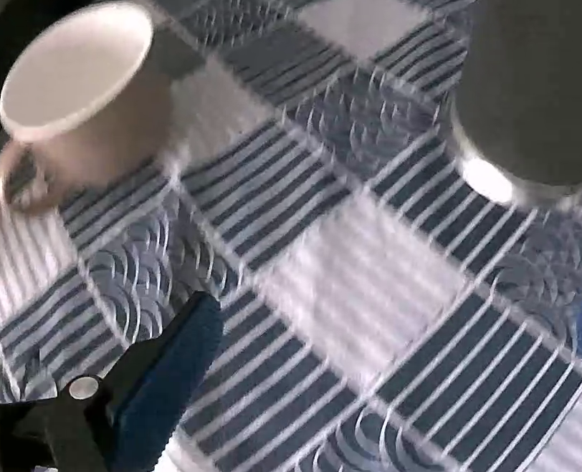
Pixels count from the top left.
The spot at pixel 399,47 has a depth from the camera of 28.2cm.
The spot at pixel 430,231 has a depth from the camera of 21.8cm.
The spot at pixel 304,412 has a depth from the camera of 18.7cm.
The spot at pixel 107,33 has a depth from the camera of 22.9cm.
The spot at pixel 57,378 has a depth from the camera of 20.3cm.
